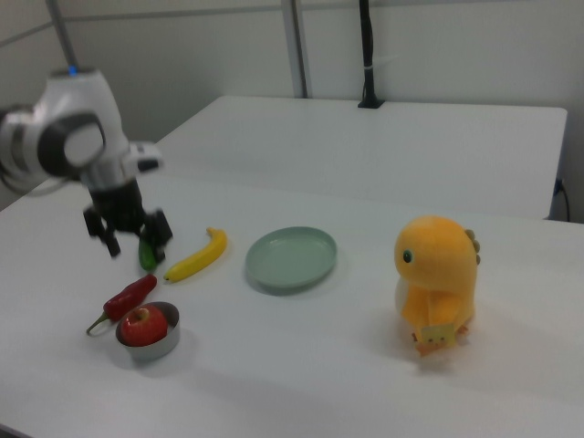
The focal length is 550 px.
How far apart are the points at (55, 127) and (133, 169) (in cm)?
15.9
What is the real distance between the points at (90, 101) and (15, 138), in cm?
11.2
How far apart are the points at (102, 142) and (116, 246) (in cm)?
26.5
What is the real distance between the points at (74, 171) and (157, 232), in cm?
20.0
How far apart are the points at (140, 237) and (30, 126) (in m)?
0.27
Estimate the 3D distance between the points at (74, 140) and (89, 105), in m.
0.07
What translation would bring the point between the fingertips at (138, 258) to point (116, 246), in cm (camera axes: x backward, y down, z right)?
-0.7, -2.1, -4.1
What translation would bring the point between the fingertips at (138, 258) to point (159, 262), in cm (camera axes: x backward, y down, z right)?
2.6, 0.4, 4.4
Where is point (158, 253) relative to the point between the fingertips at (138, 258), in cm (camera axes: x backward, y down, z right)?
3.5, -1.2, 4.4
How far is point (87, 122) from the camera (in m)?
0.76
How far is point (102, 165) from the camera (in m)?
0.83
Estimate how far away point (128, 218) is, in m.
0.92
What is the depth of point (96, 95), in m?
0.79
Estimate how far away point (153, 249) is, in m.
0.94
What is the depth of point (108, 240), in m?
0.97
